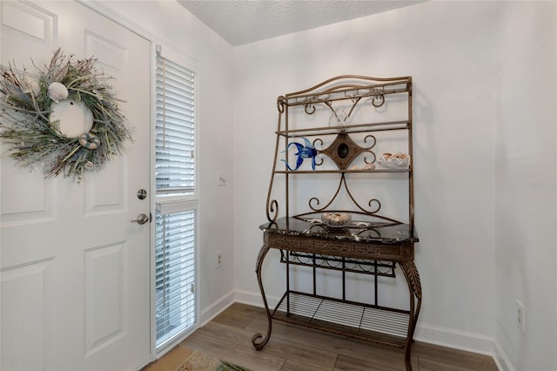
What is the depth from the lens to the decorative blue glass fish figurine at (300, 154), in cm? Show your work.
Edge pixels: (281, 160), (316, 160)
Real size parallel to the image plane ≈ 27.2 cm
Size in pixels = 316 - 281 = 35 px
Focal length ≈ 250 px
Depth = focal length · real size / size in pixels = 250 · 27.2 / 35 = 194.3 cm
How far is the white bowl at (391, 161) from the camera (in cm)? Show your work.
Edge pixels: (377, 160), (410, 161)
Real size parallel to the image plane ≈ 21.9 cm
Size in pixels = √((410 - 377)² + (161 - 160)²) = 33 px
Depth = focal length · real size / size in pixels = 250 · 21.9 / 33 = 165.9 cm
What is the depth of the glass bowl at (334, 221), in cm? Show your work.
Edge pixels: (321, 220), (350, 220)
Real size parallel to the image plane ≈ 20.6 cm
Size in pixels = 350 - 321 = 29 px
Depth = focal length · real size / size in pixels = 250 · 20.6 / 29 = 177.6 cm
